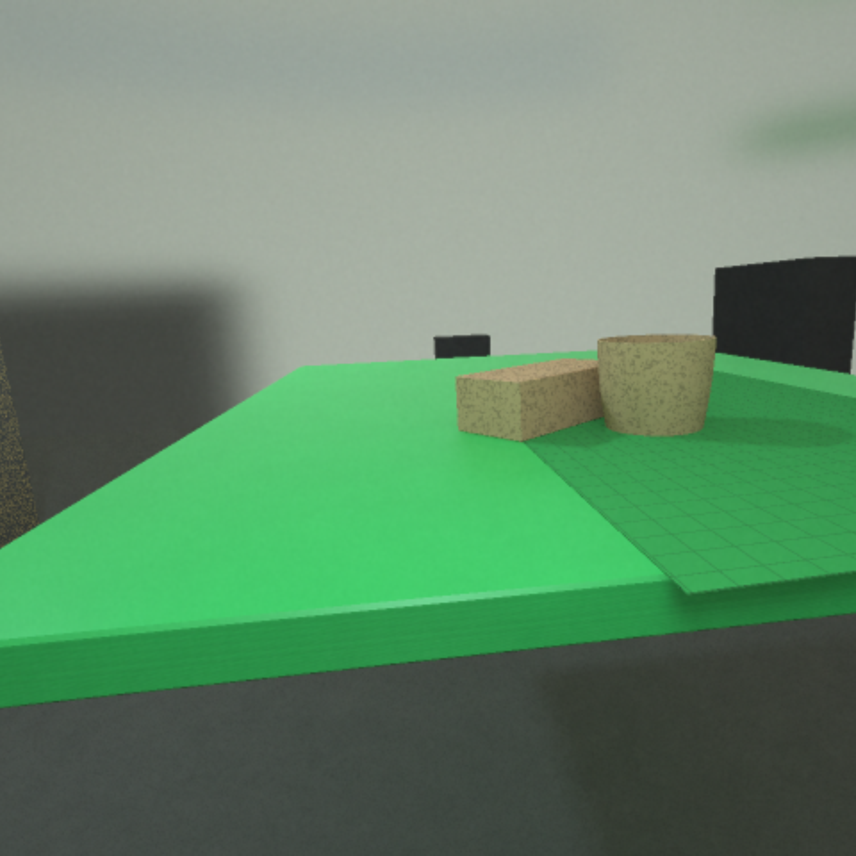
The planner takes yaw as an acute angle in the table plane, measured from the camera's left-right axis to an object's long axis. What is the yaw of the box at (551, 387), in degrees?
41

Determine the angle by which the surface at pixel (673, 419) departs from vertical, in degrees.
9

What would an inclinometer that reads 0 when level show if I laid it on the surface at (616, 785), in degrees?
0

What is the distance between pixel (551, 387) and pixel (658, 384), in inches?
4

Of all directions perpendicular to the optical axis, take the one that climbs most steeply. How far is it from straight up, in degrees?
12

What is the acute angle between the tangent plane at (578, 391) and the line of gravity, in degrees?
0

